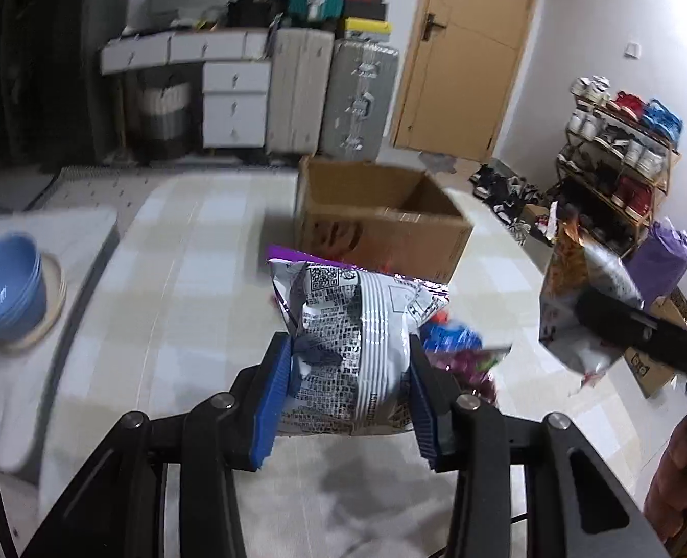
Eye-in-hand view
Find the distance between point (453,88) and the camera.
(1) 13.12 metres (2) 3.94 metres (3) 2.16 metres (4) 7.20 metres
(3) 2.16 metres
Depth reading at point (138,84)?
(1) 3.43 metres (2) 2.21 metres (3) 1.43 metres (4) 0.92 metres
(3) 1.43 metres
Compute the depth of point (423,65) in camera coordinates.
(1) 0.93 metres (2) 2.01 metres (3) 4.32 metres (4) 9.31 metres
(2) 2.01 metres
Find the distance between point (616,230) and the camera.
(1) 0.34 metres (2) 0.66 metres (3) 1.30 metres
(3) 1.30 metres
